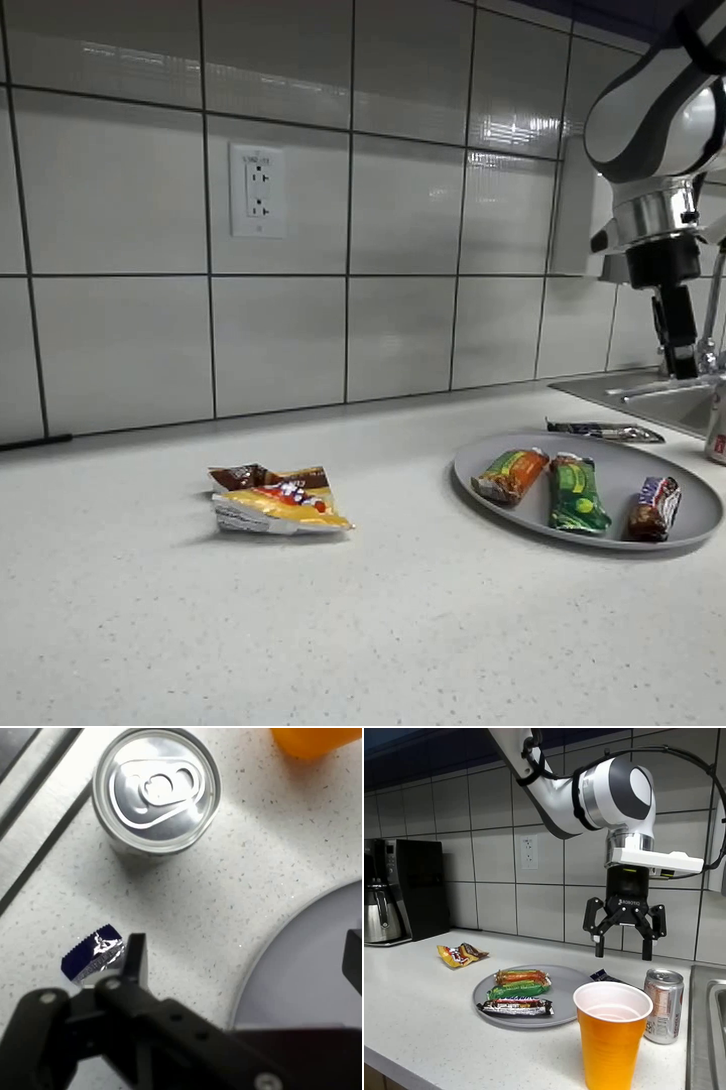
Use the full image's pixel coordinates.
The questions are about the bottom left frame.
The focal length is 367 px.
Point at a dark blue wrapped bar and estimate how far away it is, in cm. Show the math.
Location: (92, 953)
Edge pixels: (64, 974), (121, 937)
Size in the image = √((121 - 64)² + (974 - 937)²) = 68 px
Actual size ≈ 4.5 cm
Depth = focal length · actual size / size in the image = 367 · 4.5 / 68 = 24.3 cm
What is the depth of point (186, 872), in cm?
26.3
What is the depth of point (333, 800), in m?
0.275
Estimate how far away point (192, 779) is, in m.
0.155
